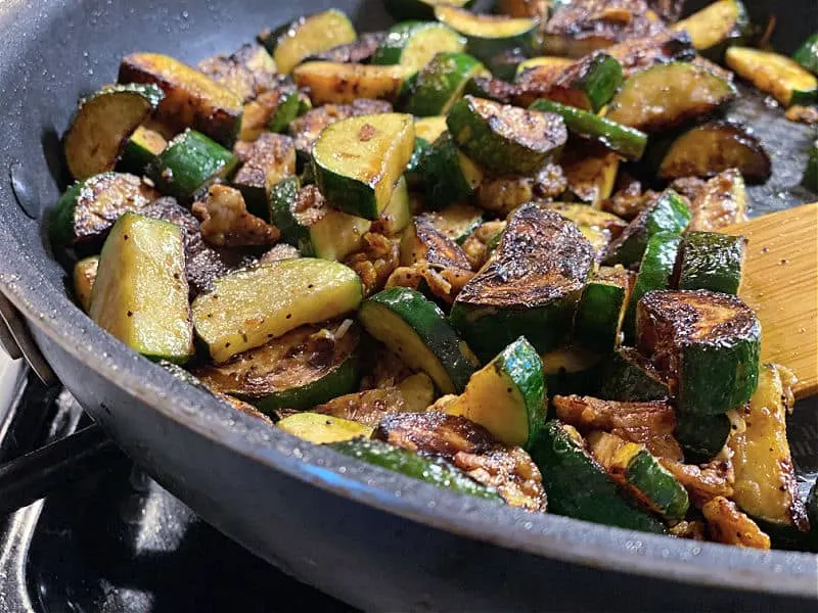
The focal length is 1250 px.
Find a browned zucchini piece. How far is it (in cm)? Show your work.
Pixel: (186, 96)
Edge pixels: (124, 57), (238, 129)
Span in pixels = √((238 − 124)² + (129 − 57)²) = 135 px
Real span ≈ 4.8 cm
Depth = focal length × real span / span in pixels = 1250 × 4.8 / 135 = 44.4 cm
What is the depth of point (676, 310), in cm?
33.3
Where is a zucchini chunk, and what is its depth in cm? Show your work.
Pixel: (413, 467)
Edge pixels: (333, 442), (499, 496)
Span in pixels = √((499 − 333)² + (496 − 442)²) = 175 px
Real span ≈ 3.9 cm
Depth = focal length × real span / span in pixels = 1250 × 3.9 / 175 = 27.9 cm
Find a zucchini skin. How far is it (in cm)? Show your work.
Pixel: (584, 484)
Edge pixels: (536, 442), (663, 533)
Span in pixels = √((663 − 536)² + (533 − 442)²) = 156 px
Real span ≈ 3.9 cm
Depth = focal length × real span / span in pixels = 1250 × 3.9 / 156 = 31.2 cm
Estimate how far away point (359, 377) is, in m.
0.36
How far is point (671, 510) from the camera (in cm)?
30.4
